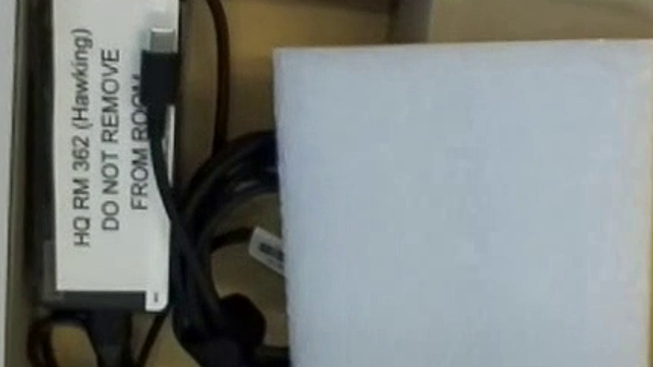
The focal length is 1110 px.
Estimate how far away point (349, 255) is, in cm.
37.0
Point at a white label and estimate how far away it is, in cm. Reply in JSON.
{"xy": [108, 219], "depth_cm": 39.3}
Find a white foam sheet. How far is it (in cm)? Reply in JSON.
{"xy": [464, 150], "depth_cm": 34.7}
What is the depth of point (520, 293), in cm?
35.0
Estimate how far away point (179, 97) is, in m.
0.381
